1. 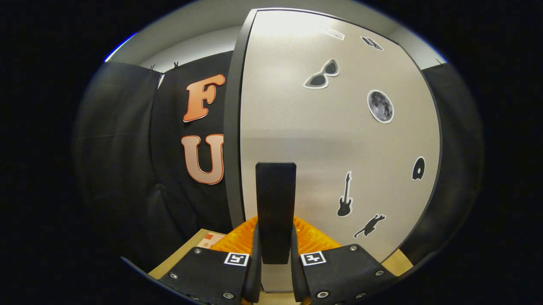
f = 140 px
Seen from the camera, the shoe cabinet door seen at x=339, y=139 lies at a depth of 0.132 meters.
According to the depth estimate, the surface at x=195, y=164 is 0.646 meters from the camera.
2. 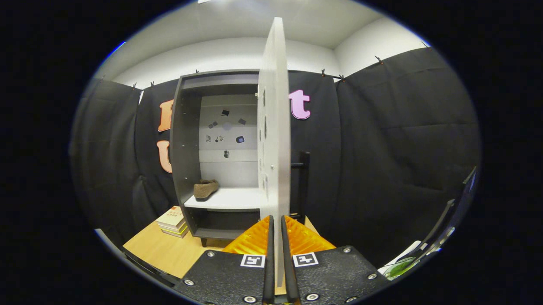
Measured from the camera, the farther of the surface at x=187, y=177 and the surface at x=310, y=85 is the surface at x=310, y=85.
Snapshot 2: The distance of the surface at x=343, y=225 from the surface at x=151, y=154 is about 0.466 meters.
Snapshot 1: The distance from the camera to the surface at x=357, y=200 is 0.136 meters.
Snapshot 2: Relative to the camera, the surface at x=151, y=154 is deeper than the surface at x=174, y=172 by 0.116 meters.
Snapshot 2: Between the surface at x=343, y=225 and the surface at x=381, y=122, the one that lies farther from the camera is the surface at x=343, y=225.
